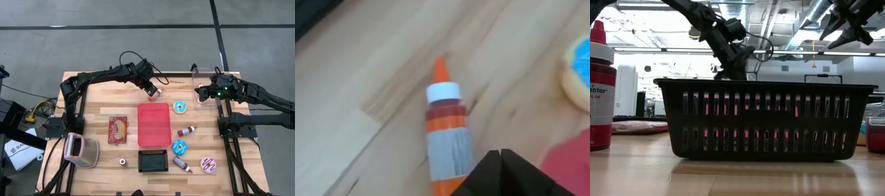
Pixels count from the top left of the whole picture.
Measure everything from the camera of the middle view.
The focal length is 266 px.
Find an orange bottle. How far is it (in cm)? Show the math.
Position in the image: (446, 135)
Edges: (426, 132), (466, 127)
Size in pixels = √((466 − 426)² + (132 − 127)²) = 40 px
True size ≈ 3.2 cm
Depth = focal length × true size / size in pixels = 266 × 3.2 / 40 = 21.3 cm
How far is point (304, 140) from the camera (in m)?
0.198
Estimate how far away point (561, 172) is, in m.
0.251
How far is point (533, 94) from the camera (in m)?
0.262
